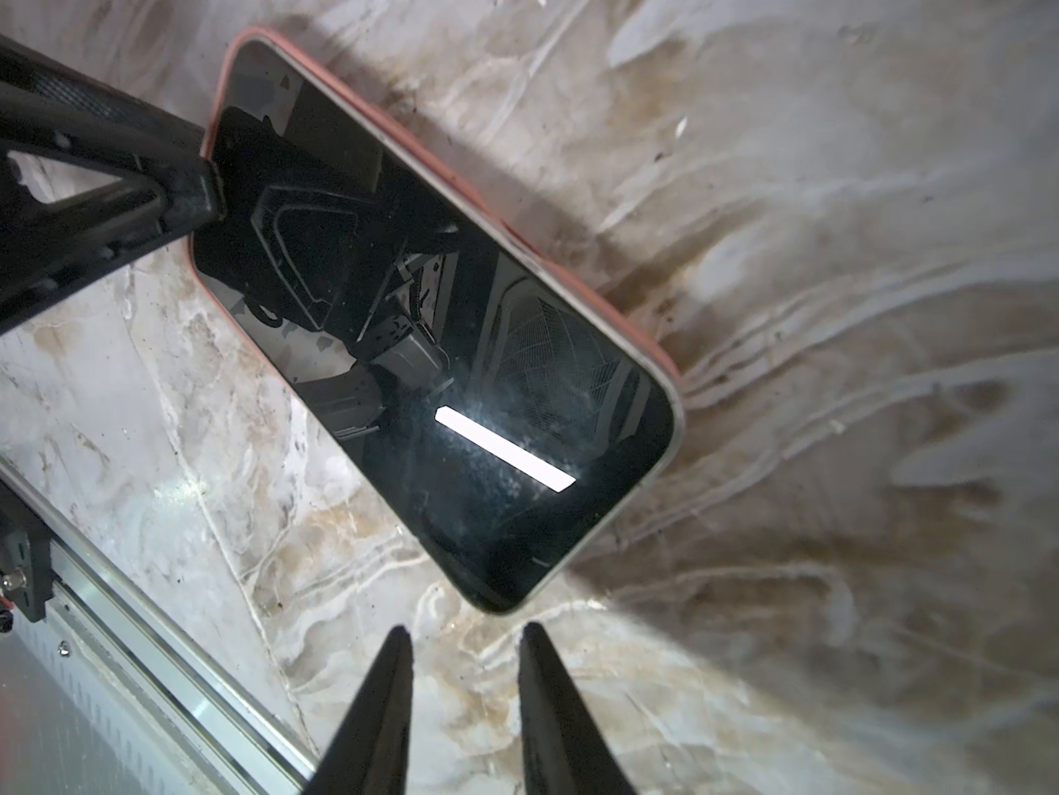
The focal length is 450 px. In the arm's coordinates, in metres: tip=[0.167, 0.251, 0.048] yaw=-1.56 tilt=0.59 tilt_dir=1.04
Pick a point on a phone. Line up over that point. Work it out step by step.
Phone: at (486, 387)
Going straight down, the gripper lands at: (495, 606)
Error right in the picture ~ -0.002 m
Error up in the picture ~ 0.050 m
Picture right, in the arm's axes = (cos(yaw), sin(yaw)) = (cos(-1.56), sin(-1.56)) = (0.011, -1.000)
Picture up, in the arm's axes = (-sin(yaw), cos(yaw)) = (1.000, 0.011)
Move = error right * picture right + error up * picture up = -0.002 * (0.011, -1.000) + 0.050 * (1.000, 0.011) = (0.050, 0.003) m
Goal = tip + move = (0.167, 0.251) + (0.050, 0.003) = (0.217, 0.254) m
Length of the move = sqrt(0.050**2 + 0.003**2) = 0.050 m
Lined up before the move (within 0.02 m)? 0.050 >= 0.02, so no
